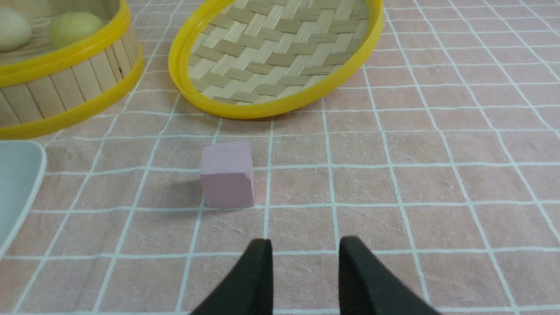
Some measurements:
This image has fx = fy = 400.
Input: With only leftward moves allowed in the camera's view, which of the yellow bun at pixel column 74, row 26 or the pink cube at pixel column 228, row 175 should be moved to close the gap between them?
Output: The pink cube.
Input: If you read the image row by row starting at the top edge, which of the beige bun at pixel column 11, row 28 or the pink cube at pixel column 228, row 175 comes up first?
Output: The beige bun.
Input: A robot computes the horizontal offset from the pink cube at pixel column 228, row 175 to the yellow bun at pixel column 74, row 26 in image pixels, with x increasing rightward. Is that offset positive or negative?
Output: Negative.
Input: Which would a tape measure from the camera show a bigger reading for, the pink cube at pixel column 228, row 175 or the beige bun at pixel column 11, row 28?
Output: The beige bun.
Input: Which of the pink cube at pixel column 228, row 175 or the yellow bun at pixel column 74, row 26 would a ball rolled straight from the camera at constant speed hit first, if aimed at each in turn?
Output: The pink cube.
